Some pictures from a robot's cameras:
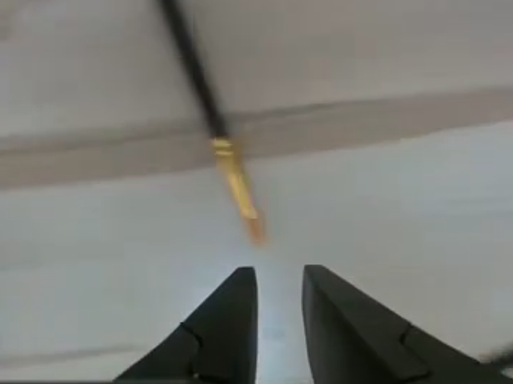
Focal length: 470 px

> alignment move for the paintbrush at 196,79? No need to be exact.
Move the gripper 23 millimetres to the left and 44 millimetres up.
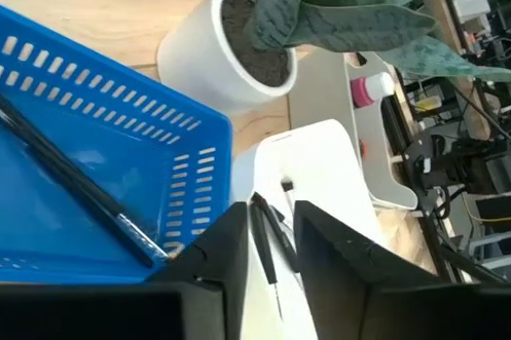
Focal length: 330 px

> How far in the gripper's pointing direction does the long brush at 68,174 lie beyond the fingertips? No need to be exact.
The long brush at 68,174: 81 millimetres.
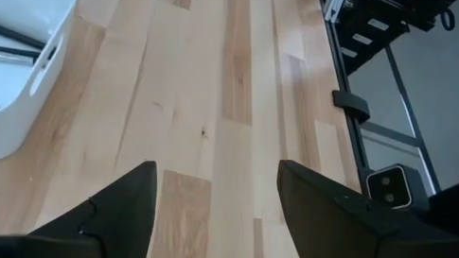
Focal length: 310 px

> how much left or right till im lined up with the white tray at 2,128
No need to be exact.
130 millimetres to the left, approximately.
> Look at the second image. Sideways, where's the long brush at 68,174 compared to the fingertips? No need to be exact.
Approximately 113 millimetres to the left.
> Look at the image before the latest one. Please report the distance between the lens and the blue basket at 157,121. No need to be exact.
225 millimetres or so.
